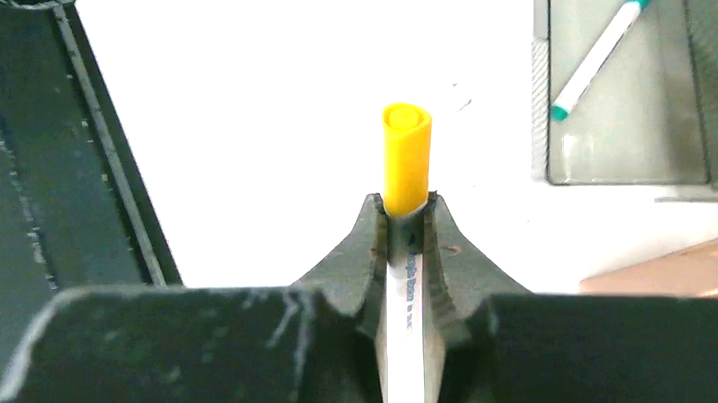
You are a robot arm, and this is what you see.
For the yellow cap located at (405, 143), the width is 1.2cm.
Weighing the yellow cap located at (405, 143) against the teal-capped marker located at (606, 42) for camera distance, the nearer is the yellow cap.
